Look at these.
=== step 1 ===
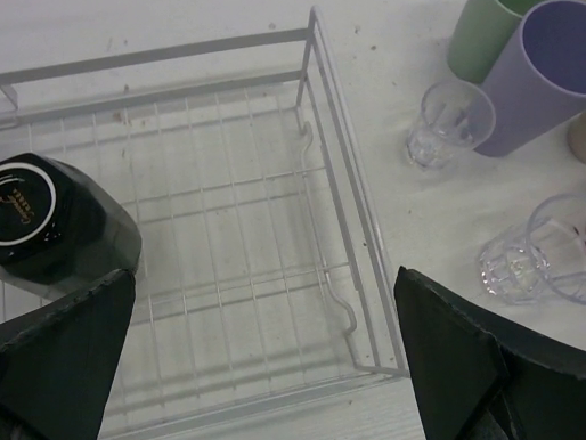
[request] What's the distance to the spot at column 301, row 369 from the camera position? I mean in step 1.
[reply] ~366 mm.
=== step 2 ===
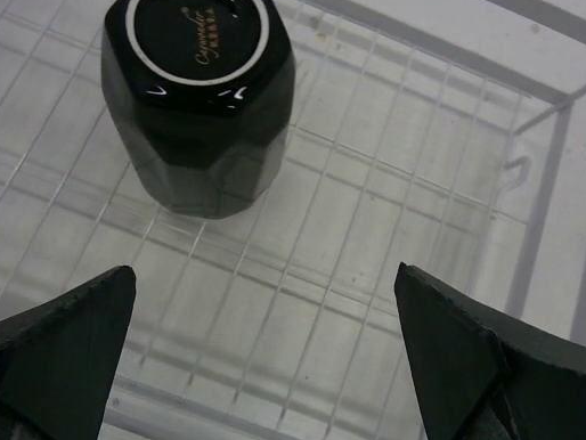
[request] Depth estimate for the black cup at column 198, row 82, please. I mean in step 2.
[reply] ~143 mm.
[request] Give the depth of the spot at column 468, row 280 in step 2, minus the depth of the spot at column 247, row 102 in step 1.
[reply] -125 mm.
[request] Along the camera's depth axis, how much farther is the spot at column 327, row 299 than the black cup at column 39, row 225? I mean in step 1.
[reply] ~158 mm.
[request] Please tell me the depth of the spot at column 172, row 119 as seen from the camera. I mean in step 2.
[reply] ~149 mm.
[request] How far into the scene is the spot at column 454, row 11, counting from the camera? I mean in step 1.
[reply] ~490 mm.
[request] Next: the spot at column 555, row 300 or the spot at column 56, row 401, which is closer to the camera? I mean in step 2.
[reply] The spot at column 56, row 401.
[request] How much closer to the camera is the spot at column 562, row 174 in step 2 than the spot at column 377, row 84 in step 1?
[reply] 113 mm.
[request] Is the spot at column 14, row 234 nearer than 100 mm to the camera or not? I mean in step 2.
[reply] Nope.
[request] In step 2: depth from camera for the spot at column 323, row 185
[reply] ~310 mm.
